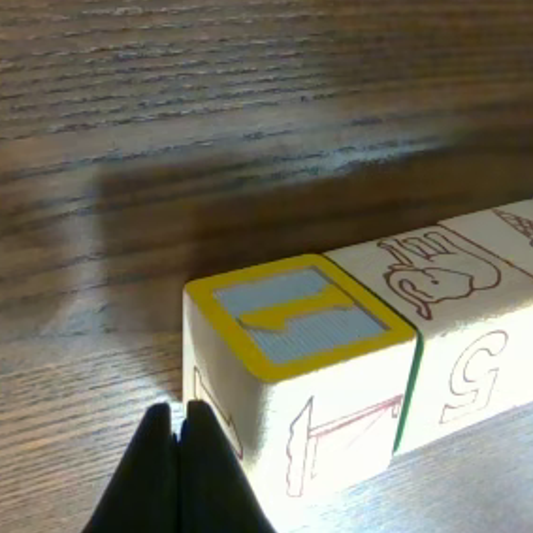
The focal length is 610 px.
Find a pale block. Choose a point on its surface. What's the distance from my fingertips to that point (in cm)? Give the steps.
Where the fingertips would meet: at (178, 434), depth ≈ 9.5 cm
Pale block: at (298, 347), depth ≈ 9.4 cm
Forward = object depth − fingertip depth = 9.4 − 9.5 = -0.1 cm
Right of the fingertips ≈ 1.8 cm
Down from the fingertips ≈ -1.4 cm
Straight-line distance = √(forward² + right² + down²) = √((-0.1)² + 1.8² + (-1.4)²) = 2.3 cm
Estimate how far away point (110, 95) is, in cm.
9.2
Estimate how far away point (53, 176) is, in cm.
9.4
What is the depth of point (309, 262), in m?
0.116
